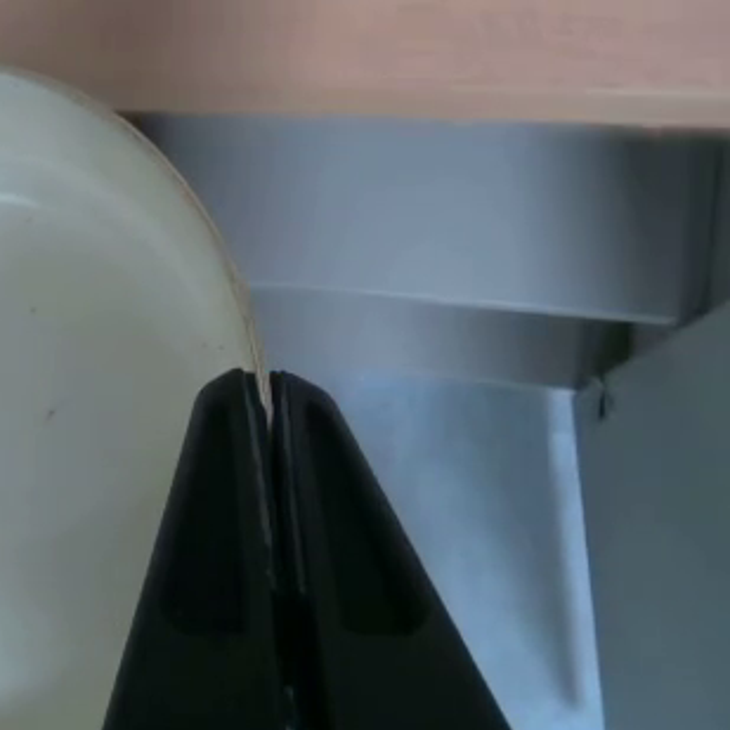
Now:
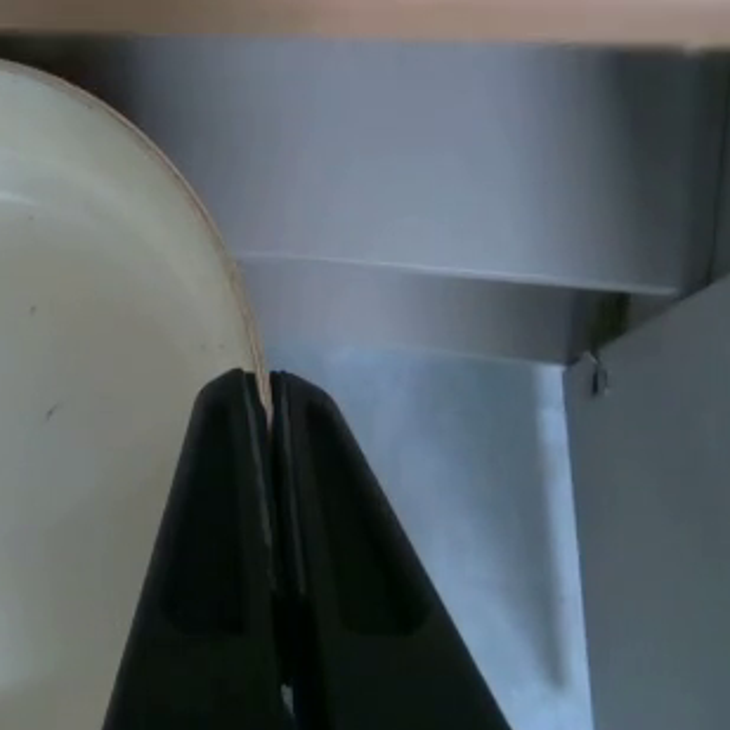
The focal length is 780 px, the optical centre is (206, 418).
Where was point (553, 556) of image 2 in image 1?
[566, 577]
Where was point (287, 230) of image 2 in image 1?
[303, 265]
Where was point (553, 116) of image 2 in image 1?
[555, 158]
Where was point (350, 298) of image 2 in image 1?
[365, 327]
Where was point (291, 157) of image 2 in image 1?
[308, 196]
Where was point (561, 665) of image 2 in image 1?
[574, 682]
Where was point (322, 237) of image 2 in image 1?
[337, 271]
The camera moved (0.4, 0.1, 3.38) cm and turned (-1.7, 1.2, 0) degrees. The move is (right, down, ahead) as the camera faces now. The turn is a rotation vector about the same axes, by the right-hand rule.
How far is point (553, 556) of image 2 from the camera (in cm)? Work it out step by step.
In image 1: (566, 577)
Lens distortion: small
Without the rotation = (566, 577) rotated by (1.7, -1.2, 0) degrees = (544, 552)
Disparity in x = 544 - 553 = -9 px, too small to triangulate
Estimated depth ~ 89.6 cm
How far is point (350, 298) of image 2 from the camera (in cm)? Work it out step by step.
In image 1: (365, 327)
Lens distortion: small
Without the rotation = (365, 327) rotated by (1.7, -1.2, 0) degrees = (349, 304)
Disparity in y = 304 - 298 = 6 px, too small to triangulate
Estimated depth ~ 85.3 cm
